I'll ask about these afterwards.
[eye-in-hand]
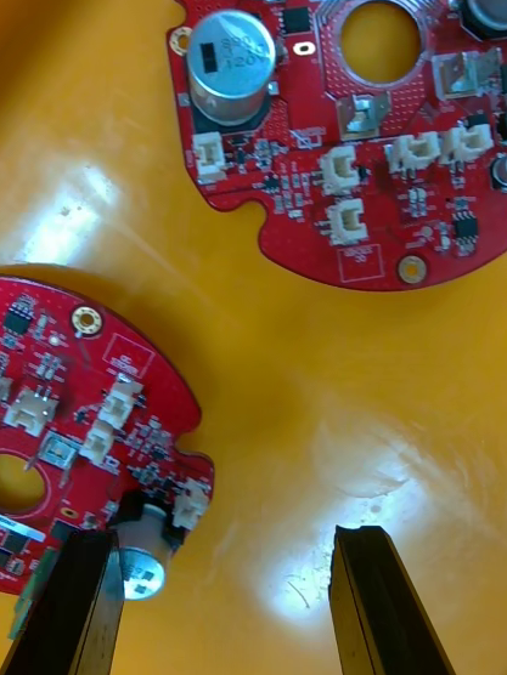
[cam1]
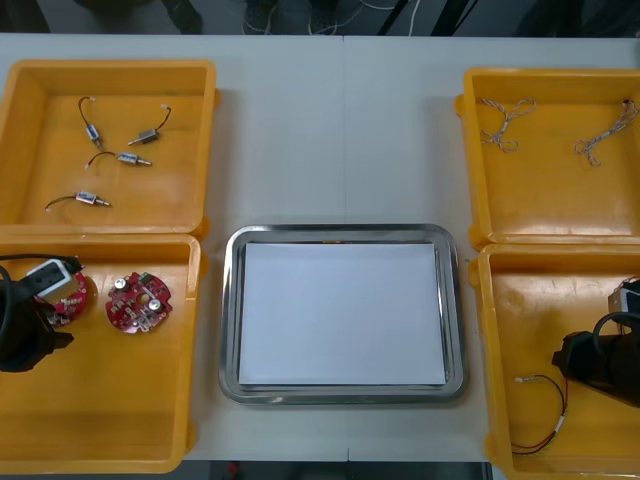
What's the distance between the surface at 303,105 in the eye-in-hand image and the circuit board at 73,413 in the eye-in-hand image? About 8.5 cm, straight-line.
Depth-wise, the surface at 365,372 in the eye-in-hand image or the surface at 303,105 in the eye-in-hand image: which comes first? That would be the surface at 303,105 in the eye-in-hand image.
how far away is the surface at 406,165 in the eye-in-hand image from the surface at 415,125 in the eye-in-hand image Roughly 1.1 cm.
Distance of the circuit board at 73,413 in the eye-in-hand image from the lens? The circuit board at 73,413 in the eye-in-hand image sits about 10.9 cm away.
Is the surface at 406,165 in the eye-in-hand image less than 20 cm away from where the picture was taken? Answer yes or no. Yes.
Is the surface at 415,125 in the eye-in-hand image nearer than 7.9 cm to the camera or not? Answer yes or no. No.
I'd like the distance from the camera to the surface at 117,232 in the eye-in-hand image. 11.1 cm or so.
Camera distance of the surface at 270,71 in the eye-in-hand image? Looks like 8.3 cm.
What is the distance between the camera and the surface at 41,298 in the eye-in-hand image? Looks like 9.9 cm.
